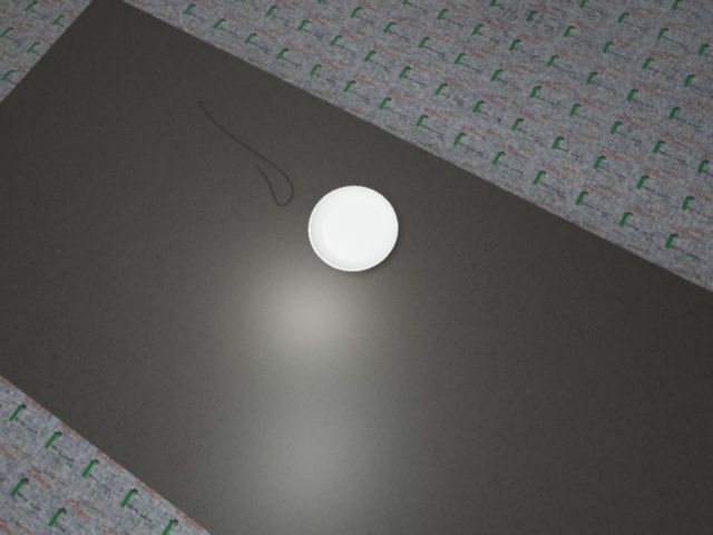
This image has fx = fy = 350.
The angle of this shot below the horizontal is 77°.
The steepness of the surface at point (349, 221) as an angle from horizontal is 0°.
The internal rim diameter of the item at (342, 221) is 14 cm.
